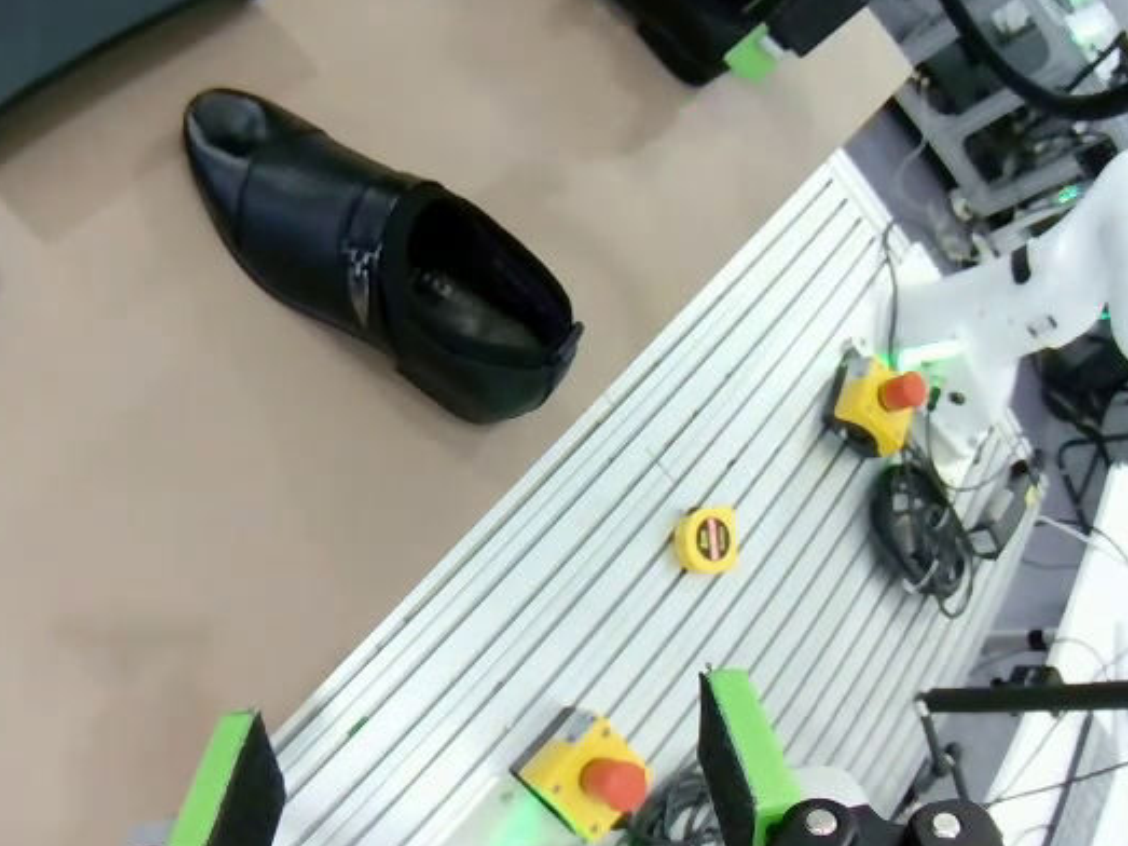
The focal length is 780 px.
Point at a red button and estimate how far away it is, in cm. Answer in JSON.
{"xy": [587, 773], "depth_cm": 54.5}
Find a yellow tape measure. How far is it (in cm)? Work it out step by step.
Location: (708, 540)
Opposite edges: (705, 506), (705, 572)
Apparent size = 572 - 506 = 66 px
Real size ≈ 5.9 cm
Distance from the camera = focal length * real size / apparent size = 780 * 5.9 / 66 = 69.7 cm
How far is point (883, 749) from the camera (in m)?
0.750
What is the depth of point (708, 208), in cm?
57.6
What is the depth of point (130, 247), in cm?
41.1
